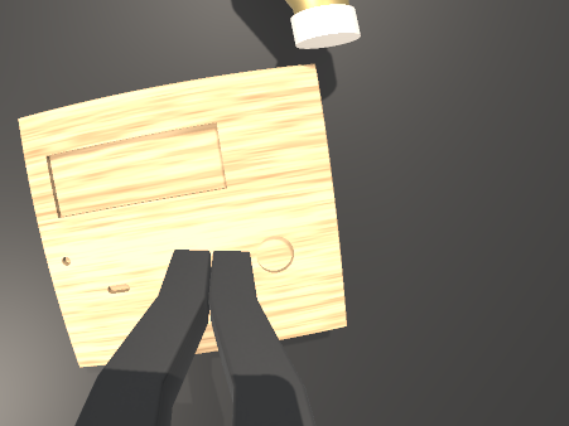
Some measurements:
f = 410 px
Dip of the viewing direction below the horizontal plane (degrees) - 76°
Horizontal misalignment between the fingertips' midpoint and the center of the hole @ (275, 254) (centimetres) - 3.4 cm
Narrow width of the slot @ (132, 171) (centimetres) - 3.0 cm
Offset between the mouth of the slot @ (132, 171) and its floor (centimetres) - 0.4 cm
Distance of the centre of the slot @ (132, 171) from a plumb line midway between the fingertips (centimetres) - 4.2 cm
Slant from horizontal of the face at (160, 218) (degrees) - 0°
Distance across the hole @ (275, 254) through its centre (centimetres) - 1.8 cm
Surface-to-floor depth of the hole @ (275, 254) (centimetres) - 0.4 cm
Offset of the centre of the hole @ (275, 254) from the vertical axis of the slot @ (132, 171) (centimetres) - 7.6 cm
